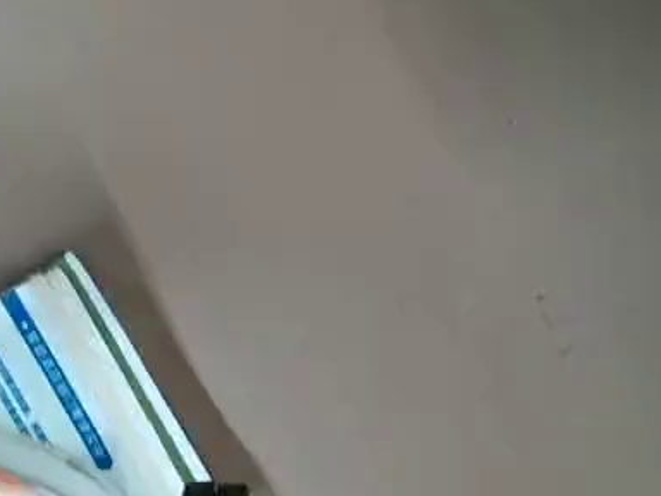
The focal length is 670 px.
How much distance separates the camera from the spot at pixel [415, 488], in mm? about 333 millimetres
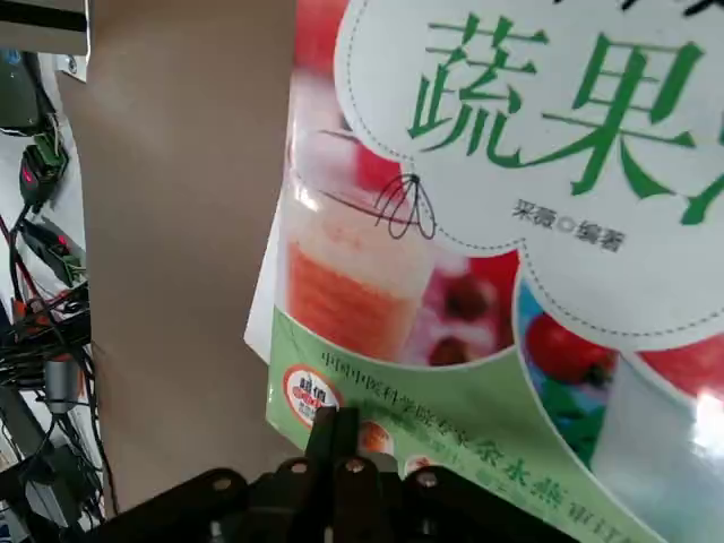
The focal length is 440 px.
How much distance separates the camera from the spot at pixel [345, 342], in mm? about 147 millimetres
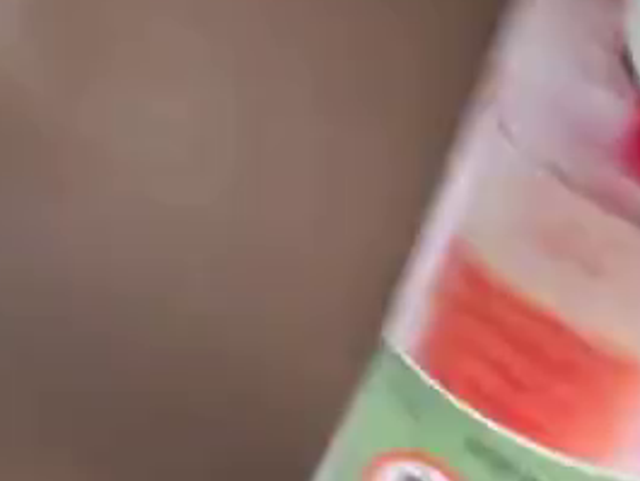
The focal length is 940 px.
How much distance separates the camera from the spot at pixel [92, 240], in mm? about 322 millimetres
